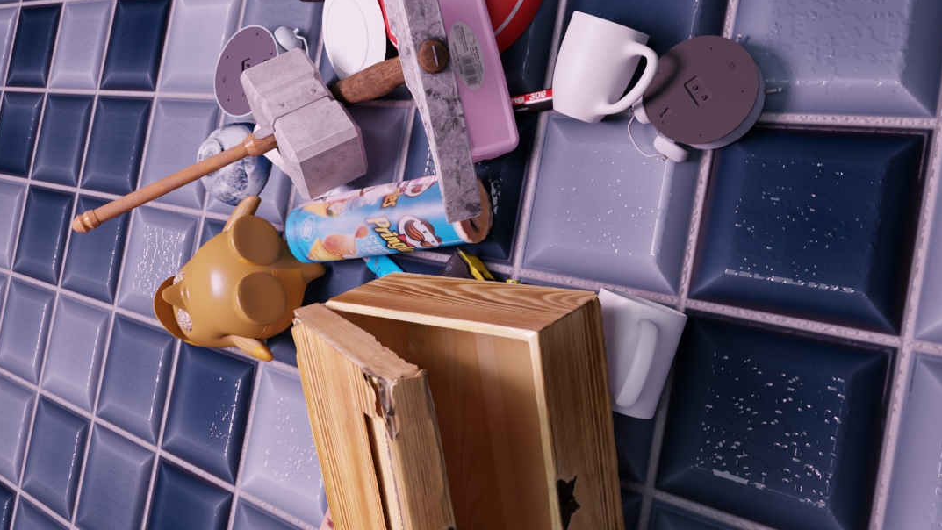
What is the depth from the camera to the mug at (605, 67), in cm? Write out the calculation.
Edges: (619, 23), (586, 122)
True size across the view ≈ 9.4 cm
Size in the image = sqrt((619 - 586)^2 + (122 - 23)^2) = 104 px
Focal length ≈ 810 px
Depth = focal length * true size / size in the image = 810 * 9.4 / 104 = 73.2 cm
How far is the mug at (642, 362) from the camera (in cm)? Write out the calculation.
Edges: (640, 297), (640, 419)
True size across the view ≈ 10.1 cm
Size in the image = 419 - 297 = 122 px
Depth = focal length * true size / size in the image = 810 * 10.1 / 122 = 67.1 cm
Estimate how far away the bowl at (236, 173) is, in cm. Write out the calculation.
Edges: (221, 126), (253, 195)
True size across the view ≈ 10.1 cm
Size in the image = sqrt((253 - 221)^2 + (195 - 126)^2) = 76 px
Depth = focal length * true size / size in the image = 810 * 10.1 / 76 = 107.6 cm
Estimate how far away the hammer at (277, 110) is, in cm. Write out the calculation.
Edges: (73, 229), (341, 104)
True size across the view ≈ 33.0 cm
Size in the image = sqrt((341 - 73)^2 + (229 - 104)^2) = 296 px
Depth = focal length * true size / size in the image = 810 * 33.0 / 296 = 90.3 cm
